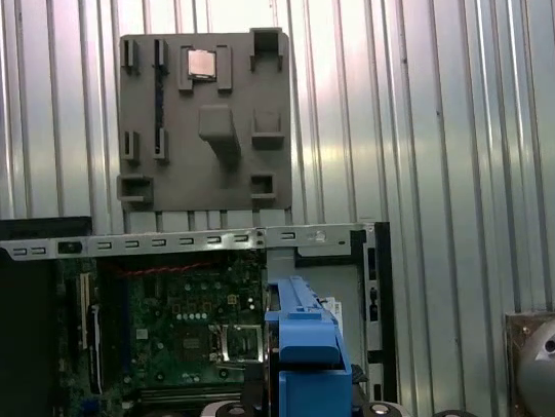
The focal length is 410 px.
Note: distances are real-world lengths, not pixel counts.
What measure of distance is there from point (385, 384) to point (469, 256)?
252 millimetres

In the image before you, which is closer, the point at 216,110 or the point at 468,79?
the point at 216,110

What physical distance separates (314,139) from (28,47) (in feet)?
1.235

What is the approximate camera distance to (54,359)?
1.492 ft

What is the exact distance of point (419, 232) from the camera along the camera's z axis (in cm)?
51.0

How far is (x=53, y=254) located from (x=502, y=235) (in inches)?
19.66

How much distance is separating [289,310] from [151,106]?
41.3 centimetres

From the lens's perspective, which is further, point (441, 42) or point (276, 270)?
point (441, 42)

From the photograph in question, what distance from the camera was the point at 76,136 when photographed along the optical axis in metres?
0.506

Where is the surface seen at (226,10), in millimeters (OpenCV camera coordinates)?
(-65, -249, 522)

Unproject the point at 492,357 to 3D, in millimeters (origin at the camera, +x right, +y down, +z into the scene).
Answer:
(270, 187, 500)

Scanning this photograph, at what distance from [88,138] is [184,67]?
148mm

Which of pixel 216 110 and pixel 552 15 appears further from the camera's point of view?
pixel 552 15

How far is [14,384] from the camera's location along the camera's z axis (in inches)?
14.17

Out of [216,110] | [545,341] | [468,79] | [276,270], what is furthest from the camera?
[468,79]

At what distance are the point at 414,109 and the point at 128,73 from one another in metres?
0.358

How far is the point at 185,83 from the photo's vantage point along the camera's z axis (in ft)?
1.626

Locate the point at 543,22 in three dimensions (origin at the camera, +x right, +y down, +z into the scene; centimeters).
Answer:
(34.1, -23.9, 53.1)

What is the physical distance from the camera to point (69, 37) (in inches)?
20.22

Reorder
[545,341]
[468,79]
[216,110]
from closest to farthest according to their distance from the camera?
1. [216,110]
2. [545,341]
3. [468,79]

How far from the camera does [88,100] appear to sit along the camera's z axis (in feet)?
1.672

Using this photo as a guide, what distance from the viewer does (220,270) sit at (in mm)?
478

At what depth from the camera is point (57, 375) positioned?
0.459 meters
